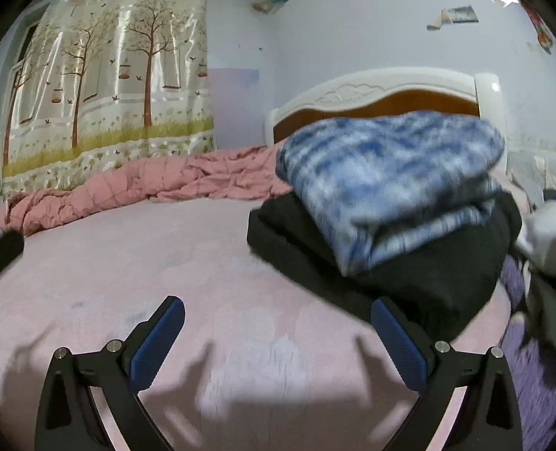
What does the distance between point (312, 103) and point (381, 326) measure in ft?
4.503

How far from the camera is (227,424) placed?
9.8cm

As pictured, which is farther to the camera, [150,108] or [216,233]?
[150,108]

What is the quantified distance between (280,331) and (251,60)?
187.9cm

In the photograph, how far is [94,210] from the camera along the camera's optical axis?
82.3 cm

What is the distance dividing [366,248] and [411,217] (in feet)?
0.150

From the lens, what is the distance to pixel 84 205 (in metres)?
0.780

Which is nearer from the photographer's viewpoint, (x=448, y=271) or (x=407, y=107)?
(x=448, y=271)

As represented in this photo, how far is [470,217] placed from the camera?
15.6 centimetres

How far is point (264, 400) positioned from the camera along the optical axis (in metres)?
0.116

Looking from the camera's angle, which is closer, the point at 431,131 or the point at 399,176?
the point at 399,176

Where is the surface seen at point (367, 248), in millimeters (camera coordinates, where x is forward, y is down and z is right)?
(167, 18, 70)

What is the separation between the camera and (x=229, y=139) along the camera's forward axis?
1506mm

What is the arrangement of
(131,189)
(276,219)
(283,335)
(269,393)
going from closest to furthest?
(269,393) → (283,335) → (276,219) → (131,189)

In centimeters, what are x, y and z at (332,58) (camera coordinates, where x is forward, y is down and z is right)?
(103.3, -98.8, 32.1)

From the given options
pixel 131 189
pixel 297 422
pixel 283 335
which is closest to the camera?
pixel 297 422

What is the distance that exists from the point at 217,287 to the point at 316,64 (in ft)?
4.724

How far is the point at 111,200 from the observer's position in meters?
0.879

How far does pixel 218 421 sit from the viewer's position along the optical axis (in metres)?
0.098

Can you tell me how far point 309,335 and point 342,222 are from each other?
9.9cm

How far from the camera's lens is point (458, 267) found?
0.130 m

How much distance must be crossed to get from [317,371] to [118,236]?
1.898 feet

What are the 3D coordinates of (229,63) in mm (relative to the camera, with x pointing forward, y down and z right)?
(1349, -1217, -360)
